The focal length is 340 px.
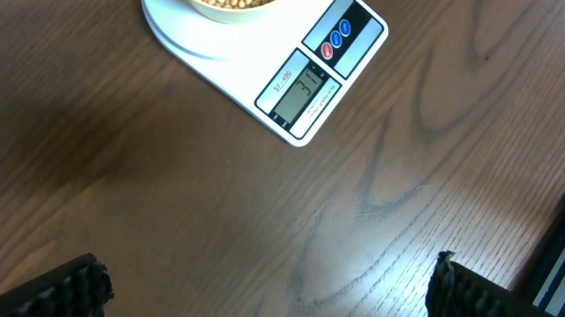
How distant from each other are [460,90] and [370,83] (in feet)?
0.307

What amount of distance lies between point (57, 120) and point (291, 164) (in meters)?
0.221

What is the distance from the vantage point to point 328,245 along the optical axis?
0.318 m

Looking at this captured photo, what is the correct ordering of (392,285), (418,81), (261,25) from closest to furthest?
(261,25)
(392,285)
(418,81)

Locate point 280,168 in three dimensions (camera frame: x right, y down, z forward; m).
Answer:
(-0.002, 0.010, 0.321)

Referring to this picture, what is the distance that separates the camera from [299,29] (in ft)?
1.023

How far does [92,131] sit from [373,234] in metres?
0.280

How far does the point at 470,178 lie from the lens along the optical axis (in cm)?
34.0

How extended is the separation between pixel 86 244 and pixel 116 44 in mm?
189

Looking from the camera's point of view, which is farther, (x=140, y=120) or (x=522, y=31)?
(x=522, y=31)

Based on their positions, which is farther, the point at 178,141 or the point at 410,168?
the point at 410,168

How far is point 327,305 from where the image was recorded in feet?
1.025

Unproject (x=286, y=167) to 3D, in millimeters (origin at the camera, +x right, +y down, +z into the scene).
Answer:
(4, 9, 321)

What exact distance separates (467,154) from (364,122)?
10.9 cm

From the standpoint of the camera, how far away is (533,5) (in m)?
0.366

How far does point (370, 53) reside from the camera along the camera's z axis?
12.83 inches

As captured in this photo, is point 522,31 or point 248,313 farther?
point 522,31

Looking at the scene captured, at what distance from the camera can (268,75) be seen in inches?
12.02

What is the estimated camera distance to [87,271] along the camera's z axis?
0.283 feet

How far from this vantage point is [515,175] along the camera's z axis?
0.345 meters

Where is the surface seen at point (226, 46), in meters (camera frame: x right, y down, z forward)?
(-0.049, -0.097, 0.292)

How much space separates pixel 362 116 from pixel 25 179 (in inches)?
12.55

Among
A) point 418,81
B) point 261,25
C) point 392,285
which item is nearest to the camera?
point 261,25
